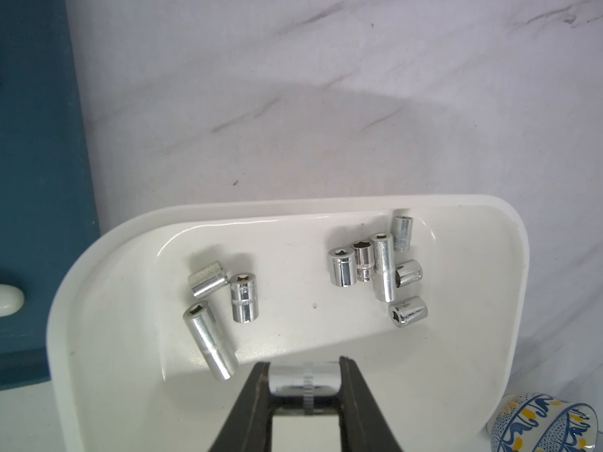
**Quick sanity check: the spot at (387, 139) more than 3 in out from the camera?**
Yes.

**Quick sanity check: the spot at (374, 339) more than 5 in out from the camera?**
Yes.

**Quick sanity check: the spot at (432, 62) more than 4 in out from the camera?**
Yes.

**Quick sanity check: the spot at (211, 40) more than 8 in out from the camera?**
No.

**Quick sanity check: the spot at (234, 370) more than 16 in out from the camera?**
No.

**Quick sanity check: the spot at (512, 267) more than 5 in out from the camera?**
Yes.

